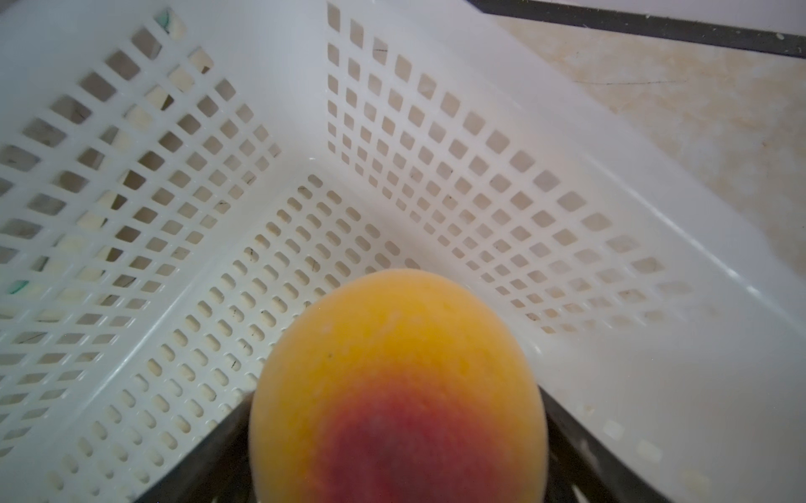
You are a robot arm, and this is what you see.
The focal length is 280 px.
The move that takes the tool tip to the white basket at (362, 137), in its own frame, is 2 cm to the left, 7 cm up and 9 cm forward.
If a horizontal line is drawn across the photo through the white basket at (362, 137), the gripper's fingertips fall below it.
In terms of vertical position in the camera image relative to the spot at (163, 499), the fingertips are further up.
